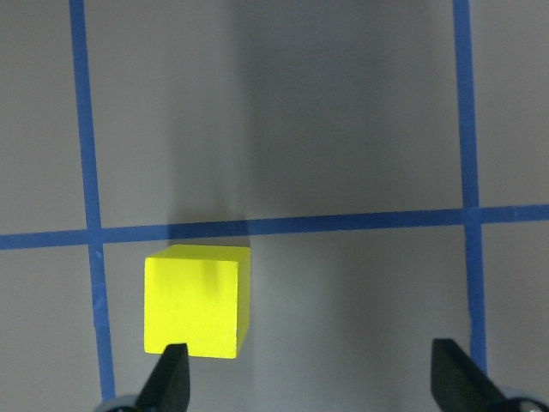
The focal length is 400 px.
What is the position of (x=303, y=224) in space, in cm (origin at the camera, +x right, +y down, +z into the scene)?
(1.7, 1.1, 24.9)

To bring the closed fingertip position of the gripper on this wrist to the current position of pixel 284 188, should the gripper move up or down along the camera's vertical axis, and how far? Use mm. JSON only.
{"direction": "up", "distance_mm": 69}

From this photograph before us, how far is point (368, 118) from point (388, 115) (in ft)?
0.040

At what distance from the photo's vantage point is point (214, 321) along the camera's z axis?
205mm

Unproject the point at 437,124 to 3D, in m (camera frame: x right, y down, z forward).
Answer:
(0.098, -0.050, 0.242)

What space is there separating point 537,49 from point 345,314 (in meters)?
0.198

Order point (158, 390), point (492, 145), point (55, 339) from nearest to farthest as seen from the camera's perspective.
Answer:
point (158, 390) < point (492, 145) < point (55, 339)

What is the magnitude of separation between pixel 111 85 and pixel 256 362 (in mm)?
200

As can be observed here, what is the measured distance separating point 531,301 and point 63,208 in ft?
0.984

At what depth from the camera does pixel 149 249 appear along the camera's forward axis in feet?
0.841

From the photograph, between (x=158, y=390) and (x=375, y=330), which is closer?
(x=158, y=390)

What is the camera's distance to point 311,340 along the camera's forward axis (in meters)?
0.252

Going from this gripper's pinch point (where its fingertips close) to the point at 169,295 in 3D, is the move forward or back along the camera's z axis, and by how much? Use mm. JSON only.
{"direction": "forward", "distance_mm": 46}

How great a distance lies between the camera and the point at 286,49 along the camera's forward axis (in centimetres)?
24.6

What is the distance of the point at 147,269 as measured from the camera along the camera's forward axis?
0.677 ft

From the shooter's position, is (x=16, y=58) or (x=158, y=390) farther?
(x=16, y=58)

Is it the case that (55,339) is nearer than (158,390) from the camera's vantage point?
No

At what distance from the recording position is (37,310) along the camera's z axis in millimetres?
262

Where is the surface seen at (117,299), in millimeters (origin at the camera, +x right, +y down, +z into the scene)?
(-104, 60, 259)

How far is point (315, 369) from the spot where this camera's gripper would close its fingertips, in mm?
103

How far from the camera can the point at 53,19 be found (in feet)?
0.832

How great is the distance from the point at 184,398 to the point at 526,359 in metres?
0.214

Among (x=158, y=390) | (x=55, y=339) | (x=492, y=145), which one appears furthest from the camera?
(x=55, y=339)

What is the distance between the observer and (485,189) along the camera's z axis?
0.241m

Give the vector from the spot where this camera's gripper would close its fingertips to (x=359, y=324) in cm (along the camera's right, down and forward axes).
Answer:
(4.0, 1.5, 8.9)

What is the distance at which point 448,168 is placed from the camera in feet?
0.795

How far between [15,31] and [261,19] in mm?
160
